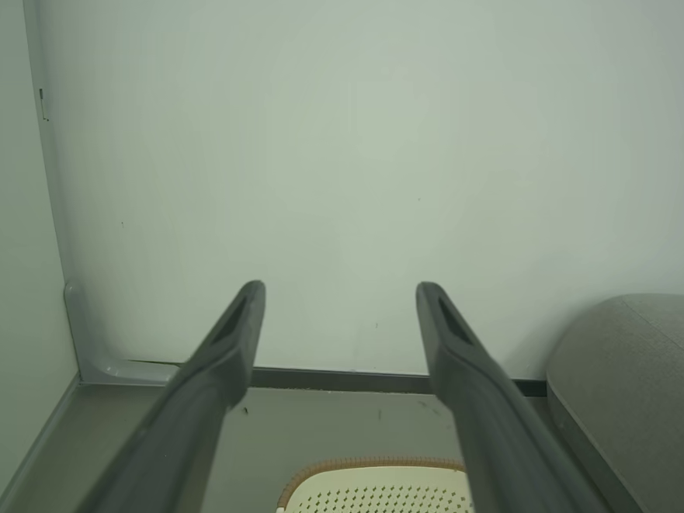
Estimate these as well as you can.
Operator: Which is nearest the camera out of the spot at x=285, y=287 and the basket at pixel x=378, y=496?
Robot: basket at pixel x=378, y=496
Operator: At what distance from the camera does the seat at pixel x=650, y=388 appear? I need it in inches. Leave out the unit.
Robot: 21.6
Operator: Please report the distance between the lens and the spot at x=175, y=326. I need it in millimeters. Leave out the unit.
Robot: 675
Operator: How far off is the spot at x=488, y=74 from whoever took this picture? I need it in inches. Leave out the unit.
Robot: 21.2
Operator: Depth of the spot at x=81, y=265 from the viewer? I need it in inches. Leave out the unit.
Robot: 23.6
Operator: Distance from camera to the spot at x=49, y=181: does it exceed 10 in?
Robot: yep
